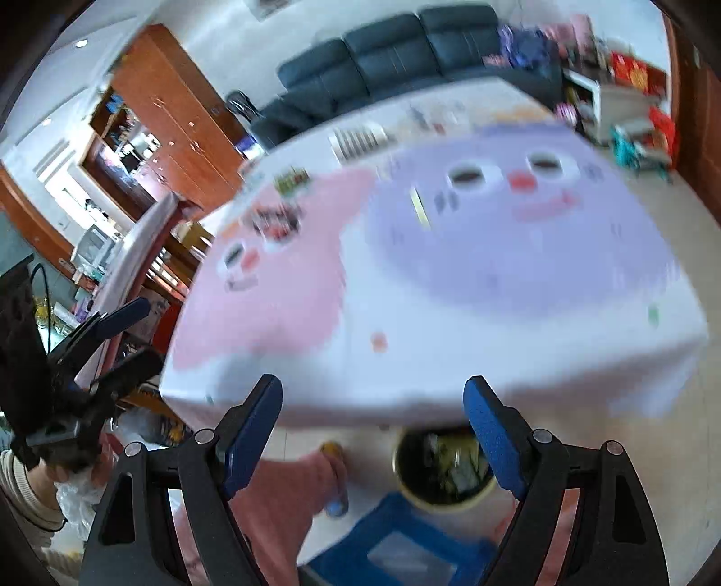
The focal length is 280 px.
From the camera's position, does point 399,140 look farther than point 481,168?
Yes

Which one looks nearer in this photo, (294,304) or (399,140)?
(294,304)

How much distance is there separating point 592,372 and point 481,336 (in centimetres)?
9.9

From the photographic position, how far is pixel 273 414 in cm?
10.3

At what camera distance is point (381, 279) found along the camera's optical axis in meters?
0.262

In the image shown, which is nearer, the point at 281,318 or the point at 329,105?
the point at 281,318

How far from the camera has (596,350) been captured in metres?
0.154

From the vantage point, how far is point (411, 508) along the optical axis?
66.3cm

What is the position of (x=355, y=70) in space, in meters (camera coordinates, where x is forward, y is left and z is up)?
(1.526, 0.139, 1.797)

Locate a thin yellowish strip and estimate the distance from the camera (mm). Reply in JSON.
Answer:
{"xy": [419, 207], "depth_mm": 291}

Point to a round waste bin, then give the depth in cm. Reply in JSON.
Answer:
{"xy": [443, 468], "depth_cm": 63.4}

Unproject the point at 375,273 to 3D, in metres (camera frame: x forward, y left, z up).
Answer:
(0.268, -0.002, 0.031)

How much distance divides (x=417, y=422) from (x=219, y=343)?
0.868 feet

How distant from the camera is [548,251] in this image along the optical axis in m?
0.206

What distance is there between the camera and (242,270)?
0.371 m

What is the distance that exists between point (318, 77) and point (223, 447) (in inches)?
93.21

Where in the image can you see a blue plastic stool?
(402, 550)

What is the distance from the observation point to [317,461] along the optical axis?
65.0 cm

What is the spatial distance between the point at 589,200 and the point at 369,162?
0.312 metres

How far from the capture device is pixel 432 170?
1.041ft
